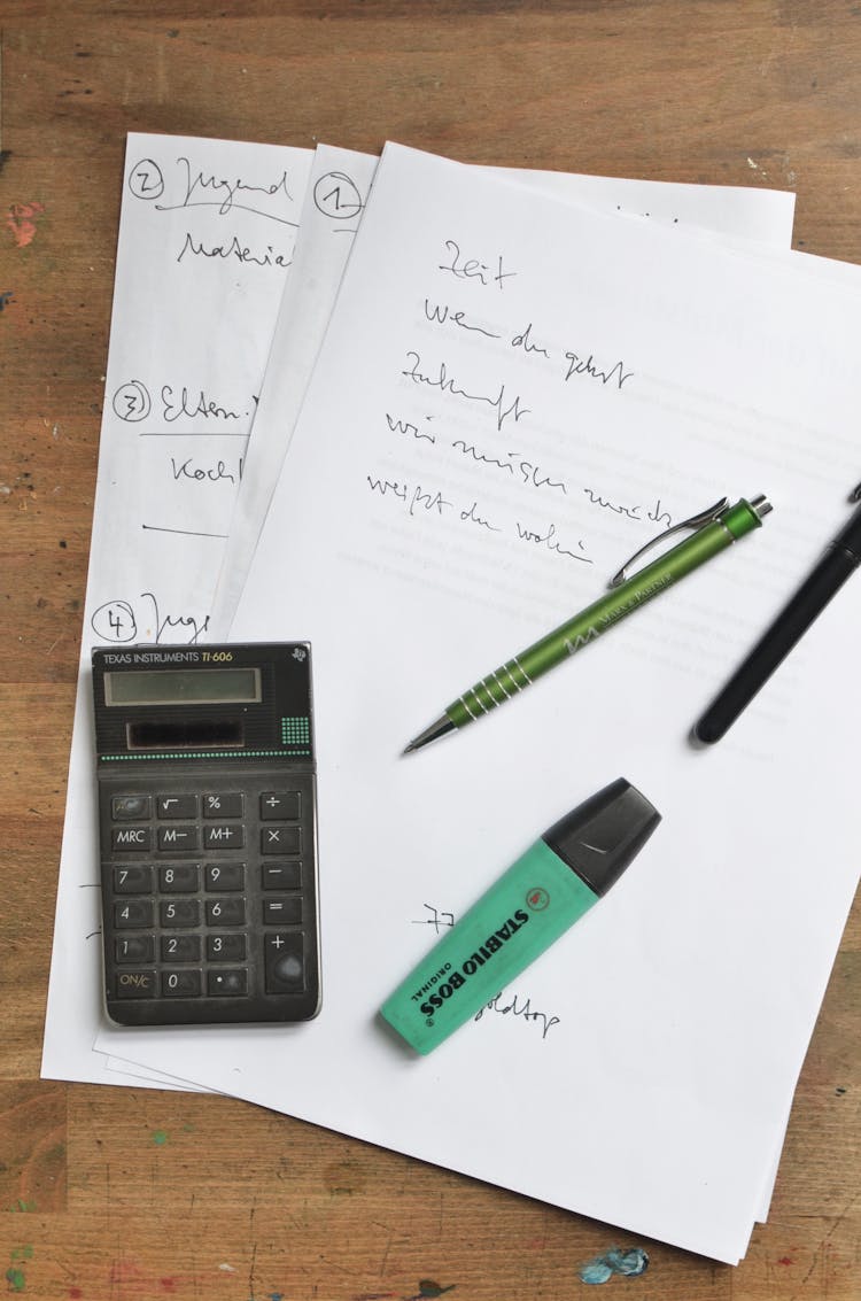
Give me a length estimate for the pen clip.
Maybe 45 millimetres.
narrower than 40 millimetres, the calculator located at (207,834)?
Nope.
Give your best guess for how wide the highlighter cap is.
23 millimetres or so.
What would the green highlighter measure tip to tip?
Maybe 104 millimetres.
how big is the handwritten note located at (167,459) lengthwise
Around 295 millimetres, longest side.
